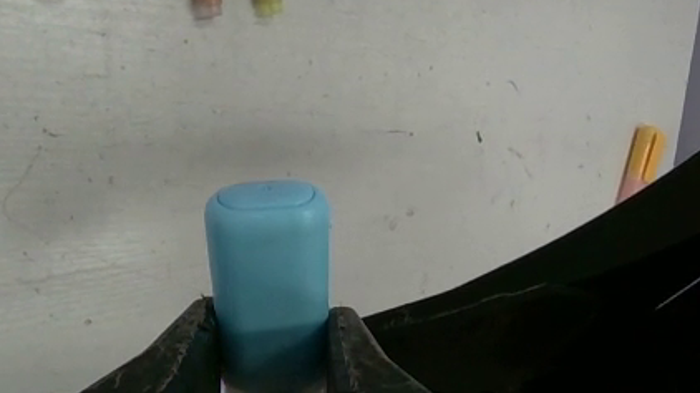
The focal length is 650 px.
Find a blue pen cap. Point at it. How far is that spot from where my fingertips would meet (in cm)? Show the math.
Where the fingertips would meet: pixel (275, 316), depth ~ 14.9 cm
Blue pen cap: pixel (266, 228), depth ~ 11.9 cm
Forward = object depth - fingertip depth = 11.9 - 14.9 = -3.0 cm
Right of the fingertips ~ -0.1 cm
Down from the fingertips ~ -2.0 cm
Distance = sqrt(forward**2 + right**2 + down**2) = sqrt((-3.0)**2 + (-0.1)**2 + (-2.0)**2) = 3.6 cm
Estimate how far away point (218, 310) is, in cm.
13.3
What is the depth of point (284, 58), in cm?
32.9
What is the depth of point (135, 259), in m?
0.307
